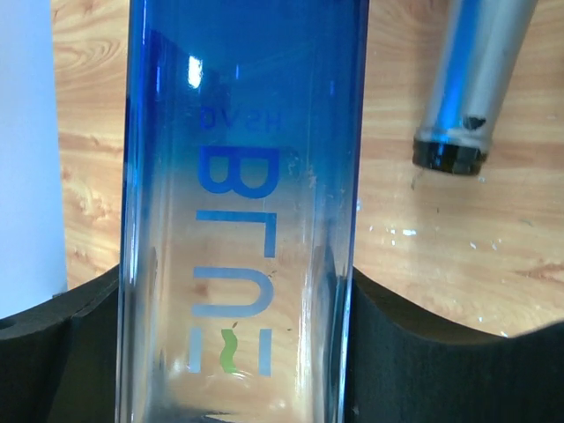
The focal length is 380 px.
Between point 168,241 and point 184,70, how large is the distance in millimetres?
40

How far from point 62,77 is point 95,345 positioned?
21.72 inches

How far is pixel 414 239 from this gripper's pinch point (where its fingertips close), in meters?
0.151

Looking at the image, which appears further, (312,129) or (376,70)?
(376,70)

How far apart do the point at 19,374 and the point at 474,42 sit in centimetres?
16.6

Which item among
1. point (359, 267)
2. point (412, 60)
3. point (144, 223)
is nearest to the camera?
point (144, 223)

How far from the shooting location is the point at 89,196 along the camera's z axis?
509 millimetres

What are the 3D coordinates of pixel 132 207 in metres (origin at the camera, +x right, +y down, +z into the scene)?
(-0.036, -0.001, 0.089)

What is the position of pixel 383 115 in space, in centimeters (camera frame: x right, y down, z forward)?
(6.8, -6.5, 25.8)

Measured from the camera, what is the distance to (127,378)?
90mm

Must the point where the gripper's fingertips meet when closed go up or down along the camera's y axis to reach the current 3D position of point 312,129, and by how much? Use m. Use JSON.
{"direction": "up", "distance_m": 0.038}

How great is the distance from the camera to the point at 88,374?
0.083m

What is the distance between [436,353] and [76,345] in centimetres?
6.9

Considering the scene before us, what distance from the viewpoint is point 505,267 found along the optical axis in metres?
0.229

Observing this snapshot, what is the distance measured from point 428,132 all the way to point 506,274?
0.123 meters

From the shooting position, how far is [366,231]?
277 mm

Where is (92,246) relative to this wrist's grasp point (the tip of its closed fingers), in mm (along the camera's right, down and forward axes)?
(-252, 31, 371)

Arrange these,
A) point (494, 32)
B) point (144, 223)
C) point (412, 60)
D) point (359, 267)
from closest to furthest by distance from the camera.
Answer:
point (144, 223)
point (494, 32)
point (412, 60)
point (359, 267)

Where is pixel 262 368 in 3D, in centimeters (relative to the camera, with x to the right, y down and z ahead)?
(-0.5, 3.8, 9.1)

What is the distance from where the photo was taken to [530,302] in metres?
0.224

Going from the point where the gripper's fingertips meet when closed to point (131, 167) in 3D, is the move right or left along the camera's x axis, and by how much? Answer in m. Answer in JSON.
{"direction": "left", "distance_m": 0.019}

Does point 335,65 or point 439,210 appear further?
point 439,210

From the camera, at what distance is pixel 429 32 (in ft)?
0.774

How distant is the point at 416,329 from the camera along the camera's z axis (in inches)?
2.94

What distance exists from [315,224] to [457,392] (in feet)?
0.154

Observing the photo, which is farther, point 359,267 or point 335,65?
point 359,267

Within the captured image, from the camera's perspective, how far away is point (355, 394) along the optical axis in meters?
0.098
